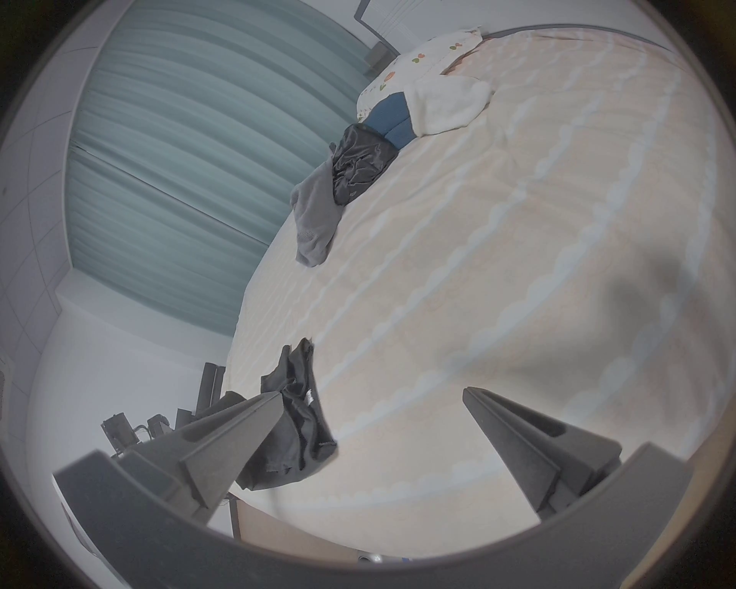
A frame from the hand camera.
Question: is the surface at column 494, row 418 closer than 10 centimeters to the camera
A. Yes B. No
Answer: A. Yes

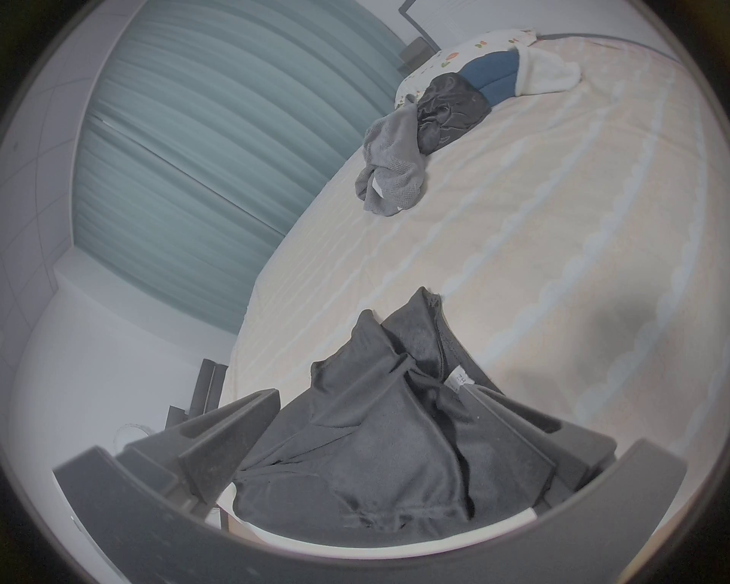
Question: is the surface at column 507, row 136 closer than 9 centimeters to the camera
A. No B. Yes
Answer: A. No

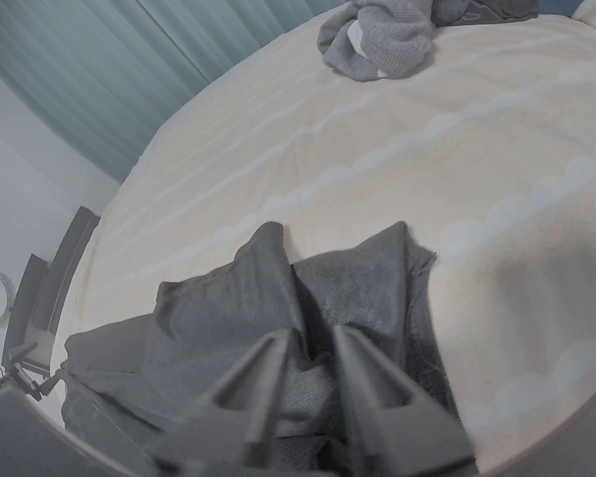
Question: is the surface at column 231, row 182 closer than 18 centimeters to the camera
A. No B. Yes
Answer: A. No

